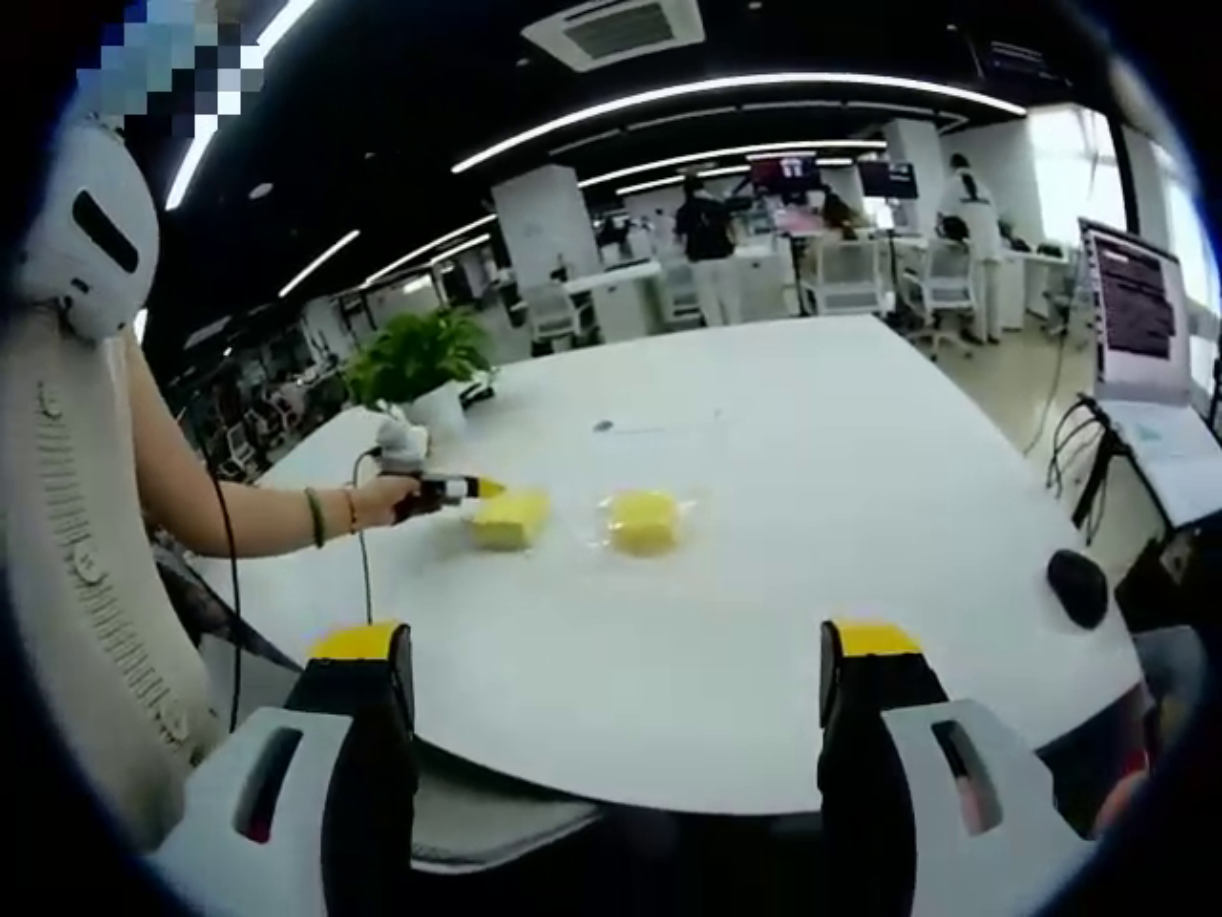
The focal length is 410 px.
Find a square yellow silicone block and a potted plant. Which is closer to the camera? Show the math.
Square yellow silicone block: at (642, 514), depth ~ 45.4 cm
Potted plant: at (417, 362), depth ~ 80.9 cm
Depths: 45.4 < 80.9
Answer: square yellow silicone block
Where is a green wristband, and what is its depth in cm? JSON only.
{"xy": [312, 495], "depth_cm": 39.8}
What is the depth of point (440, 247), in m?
5.002
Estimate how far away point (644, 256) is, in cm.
541.4
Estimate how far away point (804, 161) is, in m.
2.415
